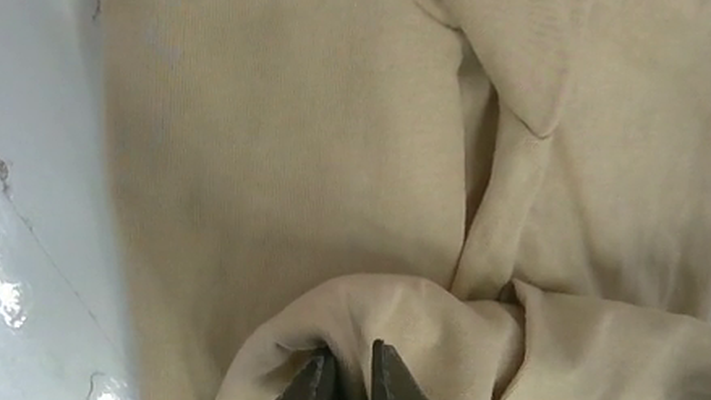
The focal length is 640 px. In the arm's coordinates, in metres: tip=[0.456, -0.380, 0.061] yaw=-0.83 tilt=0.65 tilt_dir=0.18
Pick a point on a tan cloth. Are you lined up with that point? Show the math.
Tan cloth: at (455, 125)
Spot straight below the gripper: (351, 360)
Error right in the image ≈ 0.042 m
Error up in the image ≈ 0.049 m
Image right, in the arm's axes = (cos(yaw), sin(yaw)) = (cos(-0.83), sin(-0.83)) = (0.675, -0.738)
Image up, in the arm's axes = (-sin(yaw), cos(yaw)) = (0.738, 0.675)
Move = error right * image right + error up * image up = 0.042 * (0.675, -0.738) + 0.049 * (0.738, 0.675) = (0.065, 0.002) m
Goal = tip + move = (0.456, -0.380) + (0.065, 0.002) = (0.521, -0.378) m
Distance to move = sqrt(0.065^2 + 0.002^2) = 0.065 m
Lined up (within 0.02 m)? 0.065 >= 0.02, so no
